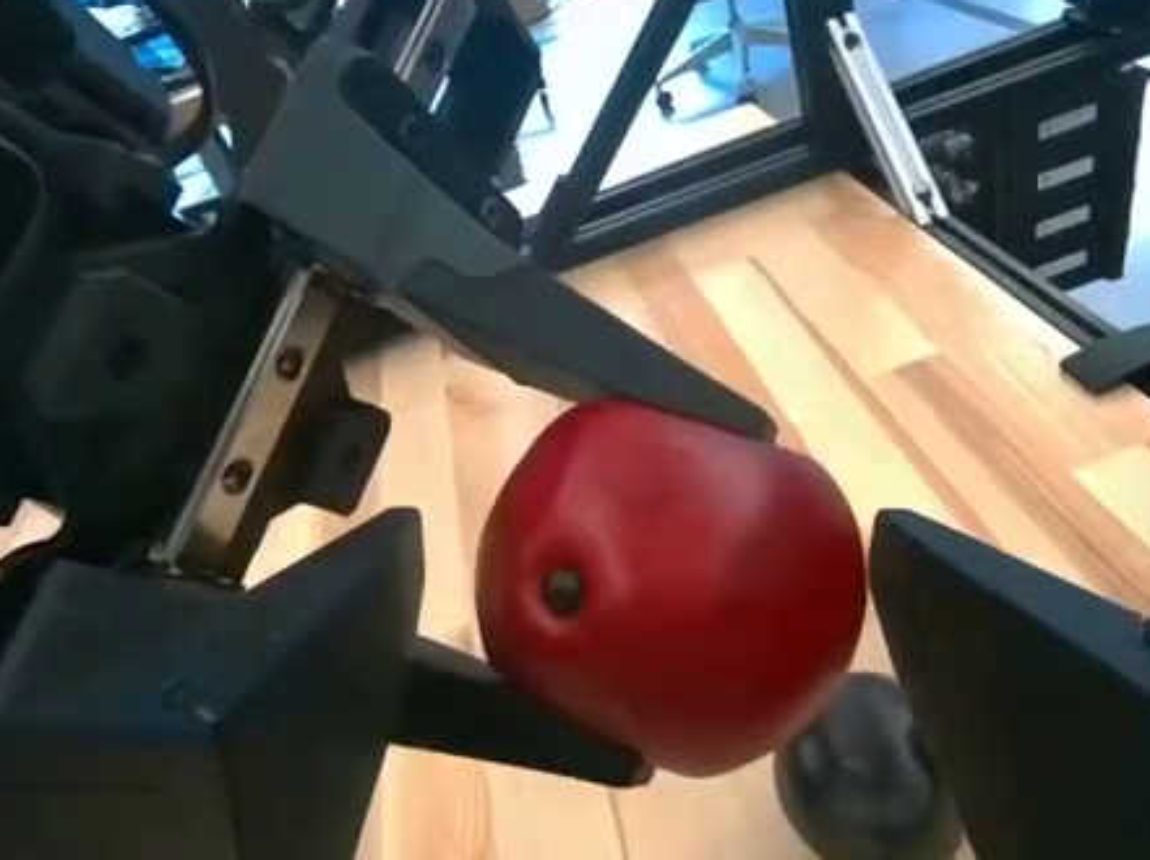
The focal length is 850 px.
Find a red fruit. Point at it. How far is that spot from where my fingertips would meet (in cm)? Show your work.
Where the fingertips would meet: pixel (662, 546), depth ≈ 11.0 cm
Red fruit: pixel (668, 574), depth ≈ 10.0 cm
Ahead = object depth - fingertip depth = 10.0 - 11.0 = -1.0 cm
Right of the fingertips ≈ 0.0 cm
Down from the fingertips ≈ 0.2 cm
Total distance = √(ahead² + right² + down²) = √((-1.0)² + 0.0² + 0.2²) = 1.0 cm
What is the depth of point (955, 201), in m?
0.664
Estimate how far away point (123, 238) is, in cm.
13.3
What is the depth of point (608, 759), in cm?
11.0
